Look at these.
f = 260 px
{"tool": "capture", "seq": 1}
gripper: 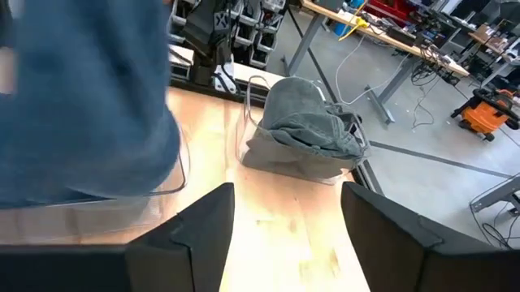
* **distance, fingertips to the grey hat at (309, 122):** 36.4 cm
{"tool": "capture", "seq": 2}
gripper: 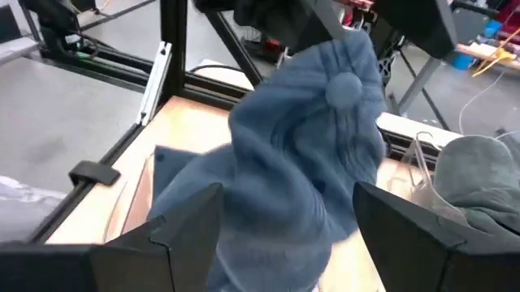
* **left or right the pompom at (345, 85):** right
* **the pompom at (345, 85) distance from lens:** 11.4 cm
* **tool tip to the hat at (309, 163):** 2.0 cm
